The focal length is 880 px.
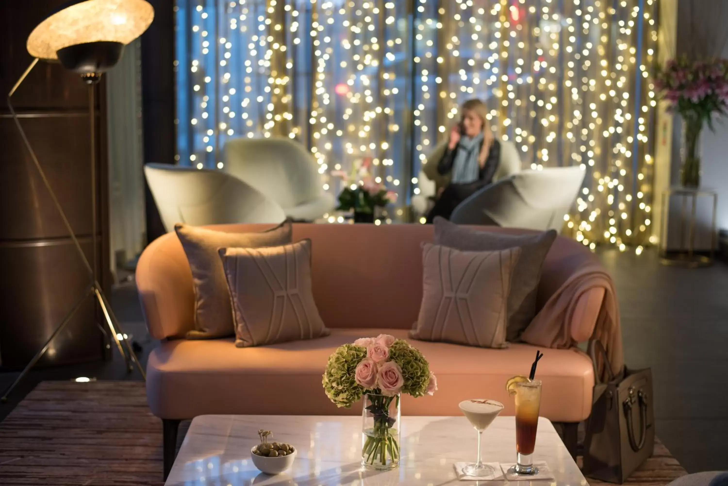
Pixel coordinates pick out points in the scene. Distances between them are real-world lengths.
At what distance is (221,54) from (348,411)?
5.52m

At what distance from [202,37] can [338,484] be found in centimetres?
635

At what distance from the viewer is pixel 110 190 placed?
20.9ft

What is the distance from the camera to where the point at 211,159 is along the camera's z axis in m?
7.93

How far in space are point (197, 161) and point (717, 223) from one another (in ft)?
15.0

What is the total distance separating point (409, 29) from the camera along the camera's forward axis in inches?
310

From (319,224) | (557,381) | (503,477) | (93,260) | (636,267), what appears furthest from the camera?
(636,267)

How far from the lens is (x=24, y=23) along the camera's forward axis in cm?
395

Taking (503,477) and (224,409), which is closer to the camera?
(503,477)

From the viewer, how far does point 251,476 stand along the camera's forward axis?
6.89 ft

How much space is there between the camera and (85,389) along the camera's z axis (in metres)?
3.83

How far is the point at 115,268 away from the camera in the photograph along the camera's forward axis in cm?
646

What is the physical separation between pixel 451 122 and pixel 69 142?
448cm

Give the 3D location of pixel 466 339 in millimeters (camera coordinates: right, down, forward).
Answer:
(358, 337, 3086)

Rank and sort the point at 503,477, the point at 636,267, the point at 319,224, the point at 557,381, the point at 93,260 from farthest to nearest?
the point at 636,267 > the point at 93,260 > the point at 319,224 > the point at 557,381 > the point at 503,477

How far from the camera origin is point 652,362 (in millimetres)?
4406

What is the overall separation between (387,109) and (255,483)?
20.3 ft

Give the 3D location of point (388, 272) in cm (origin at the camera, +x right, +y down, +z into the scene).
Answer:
(10, 12, 349)

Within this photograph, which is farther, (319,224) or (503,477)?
(319,224)

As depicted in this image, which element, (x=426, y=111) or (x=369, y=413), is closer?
(x=369, y=413)

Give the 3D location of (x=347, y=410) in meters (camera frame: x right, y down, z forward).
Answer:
(-0.05, 0.55, 2.88)

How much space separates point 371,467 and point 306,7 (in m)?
6.27

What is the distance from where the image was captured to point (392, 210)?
8109 millimetres
